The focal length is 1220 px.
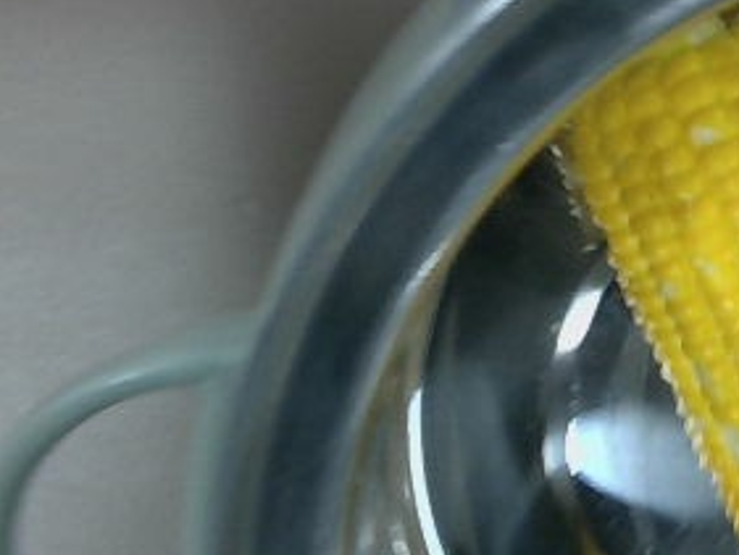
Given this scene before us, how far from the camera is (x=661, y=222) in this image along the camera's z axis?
0.711 ft

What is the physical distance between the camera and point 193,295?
1.082 ft

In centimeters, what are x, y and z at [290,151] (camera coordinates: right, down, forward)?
(-2.0, -3.3, 31.8)

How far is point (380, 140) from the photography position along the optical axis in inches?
6.97

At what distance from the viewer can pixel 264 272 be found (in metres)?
0.328

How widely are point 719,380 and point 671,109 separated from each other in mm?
52

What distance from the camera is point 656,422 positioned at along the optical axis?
0.880 ft

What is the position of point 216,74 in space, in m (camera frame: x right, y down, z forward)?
(-0.038, -0.051, 0.315)

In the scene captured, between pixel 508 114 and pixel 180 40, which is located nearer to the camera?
pixel 508 114

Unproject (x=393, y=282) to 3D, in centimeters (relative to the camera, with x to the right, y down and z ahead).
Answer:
(0.4, 0.1, 18.1)

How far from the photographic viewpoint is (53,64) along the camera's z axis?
31.7 cm

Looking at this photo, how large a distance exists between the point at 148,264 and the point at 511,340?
112 millimetres

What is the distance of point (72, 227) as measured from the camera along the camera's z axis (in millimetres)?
327

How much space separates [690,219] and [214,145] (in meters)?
0.144

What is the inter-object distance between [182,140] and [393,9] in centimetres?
6.3

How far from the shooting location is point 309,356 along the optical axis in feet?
0.602

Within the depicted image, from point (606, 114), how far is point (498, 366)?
68 millimetres

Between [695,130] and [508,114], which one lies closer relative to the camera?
[508,114]

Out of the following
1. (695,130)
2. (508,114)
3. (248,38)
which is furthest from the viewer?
(248,38)

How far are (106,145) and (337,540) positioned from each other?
6.31 inches

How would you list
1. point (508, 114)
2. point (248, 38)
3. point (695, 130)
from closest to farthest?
point (508, 114)
point (695, 130)
point (248, 38)

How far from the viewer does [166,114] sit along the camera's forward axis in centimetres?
31.8
